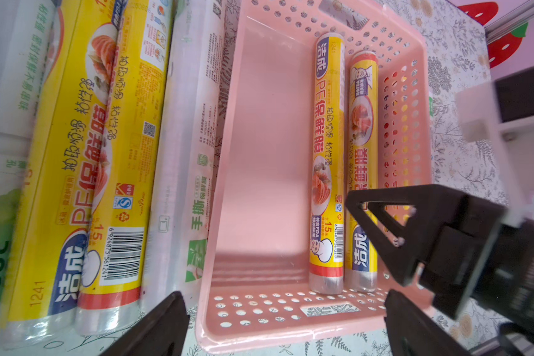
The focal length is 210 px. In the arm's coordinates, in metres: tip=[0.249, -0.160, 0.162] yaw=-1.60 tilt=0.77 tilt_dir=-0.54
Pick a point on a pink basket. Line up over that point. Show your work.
Pink basket: at (269, 146)
Spot straight below the gripper: (230, 252)
Offset right in the picture ~ 0.041 m
Offset up in the picture ~ 0.115 m
Picture right, in the arm's axes = (cos(yaw), sin(yaw)) = (cos(-1.60), sin(-1.60)) = (-0.029, -1.000)
Picture up, in the arm's axes = (-sin(yaw), cos(yaw)) = (1.000, -0.029)
Move = offset right * picture right + offset up * picture up = 0.041 * (-0.029, -1.000) + 0.115 * (1.000, -0.029) = (0.114, -0.044) m
Goal = tip + move = (0.249, -0.160) + (0.114, -0.044) = (0.363, -0.204) m
Distance to move = sqrt(0.114**2 + (-0.044)**2) = 0.122 m
Lined up already (within 0.02 m)? 0.122 >= 0.02, so no
